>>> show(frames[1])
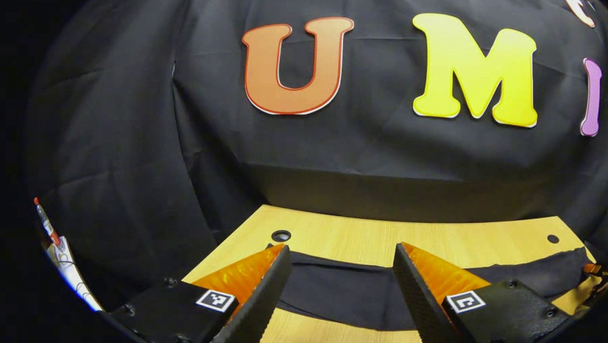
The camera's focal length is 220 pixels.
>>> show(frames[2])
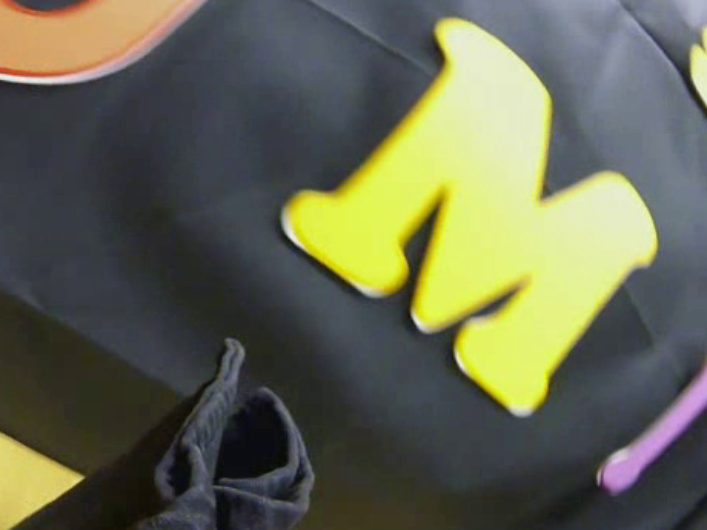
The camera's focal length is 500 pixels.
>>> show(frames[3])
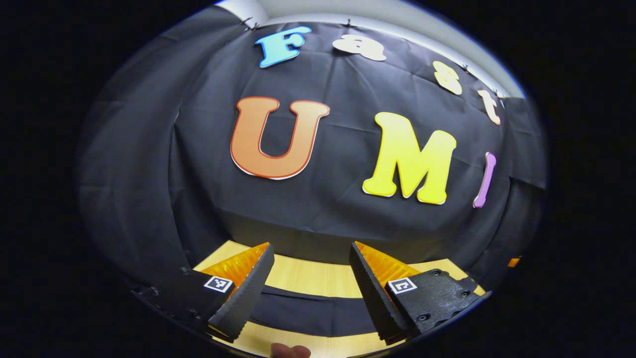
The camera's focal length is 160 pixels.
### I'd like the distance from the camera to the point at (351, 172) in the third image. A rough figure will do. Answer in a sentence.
Its depth is about 42cm.

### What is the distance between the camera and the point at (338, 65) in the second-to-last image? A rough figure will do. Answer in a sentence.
It's about 34cm away.

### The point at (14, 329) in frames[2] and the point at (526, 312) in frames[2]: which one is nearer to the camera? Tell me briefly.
Closer: the point at (14, 329) in frames[2]

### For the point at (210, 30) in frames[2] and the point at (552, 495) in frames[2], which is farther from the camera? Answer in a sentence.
The point at (552, 495) in frames[2] is further.

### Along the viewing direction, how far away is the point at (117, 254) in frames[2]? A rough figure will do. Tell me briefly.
Close to 31cm.

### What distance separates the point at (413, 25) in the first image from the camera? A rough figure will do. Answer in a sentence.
The camera is 31cm from the point at (413, 25) in the first image.

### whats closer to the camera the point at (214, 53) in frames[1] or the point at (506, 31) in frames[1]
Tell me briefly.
The point at (506, 31) in frames[1], I think.

